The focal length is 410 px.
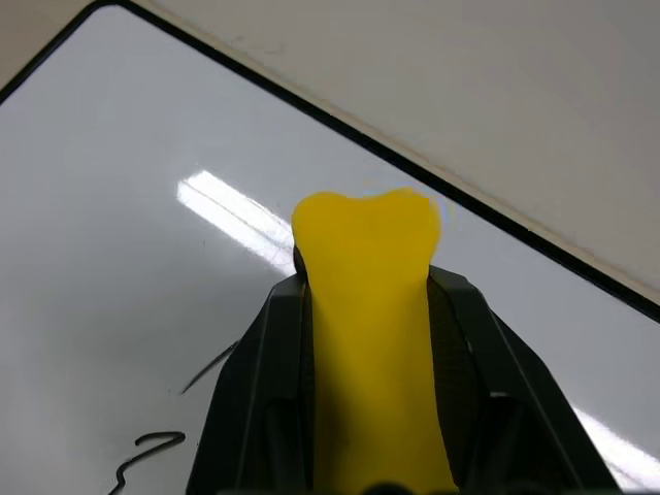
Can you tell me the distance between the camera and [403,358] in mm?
85

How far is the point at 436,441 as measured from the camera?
0.262 feet

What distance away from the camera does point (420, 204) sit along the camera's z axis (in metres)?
0.104

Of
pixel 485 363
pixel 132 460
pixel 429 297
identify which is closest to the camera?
pixel 485 363

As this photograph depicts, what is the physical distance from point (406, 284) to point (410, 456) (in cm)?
3.5

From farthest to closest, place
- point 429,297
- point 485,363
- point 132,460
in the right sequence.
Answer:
point 132,460, point 429,297, point 485,363

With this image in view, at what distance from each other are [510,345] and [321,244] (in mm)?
44

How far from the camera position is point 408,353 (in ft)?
0.282

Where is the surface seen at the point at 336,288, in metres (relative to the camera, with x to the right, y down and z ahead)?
(0.003, 0.009, 0.089)

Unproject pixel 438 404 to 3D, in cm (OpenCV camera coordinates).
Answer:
(2.2, 3.1, 7.9)

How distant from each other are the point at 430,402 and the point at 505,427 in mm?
20

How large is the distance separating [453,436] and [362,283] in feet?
0.113

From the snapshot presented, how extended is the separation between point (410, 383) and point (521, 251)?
7.1 cm

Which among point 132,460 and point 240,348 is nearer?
point 240,348

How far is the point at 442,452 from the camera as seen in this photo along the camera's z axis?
0.262 feet

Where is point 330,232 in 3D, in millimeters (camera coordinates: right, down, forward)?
(1, -3, 94)

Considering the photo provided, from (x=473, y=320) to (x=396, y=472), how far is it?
35mm

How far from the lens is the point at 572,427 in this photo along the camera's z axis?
0.198ft

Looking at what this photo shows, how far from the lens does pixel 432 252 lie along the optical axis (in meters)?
0.095

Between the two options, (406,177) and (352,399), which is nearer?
(352,399)

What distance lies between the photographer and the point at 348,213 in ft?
0.323

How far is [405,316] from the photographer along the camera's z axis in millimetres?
88

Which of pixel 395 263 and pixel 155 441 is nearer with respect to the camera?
pixel 395 263
